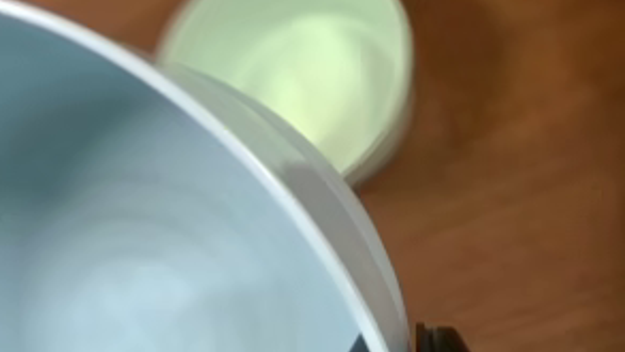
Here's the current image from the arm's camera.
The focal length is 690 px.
Relative to the camera, the pale green bowl at (289,52) sits at a depth of 35.5 centimeters.
Between the wooden table at (577,190) and the light blue bowl at (26,278), the distance is 21.6 centimeters.
Ranking the wooden table at (577,190) and the light blue bowl at (26,278) by depth, the farther comes out as the wooden table.
The vector from the point at (274,259) to the pale green bowl at (289,52) has a length of 24.7 centimeters.
The range from the camera to the point at (574,137) is 28.6 centimeters.
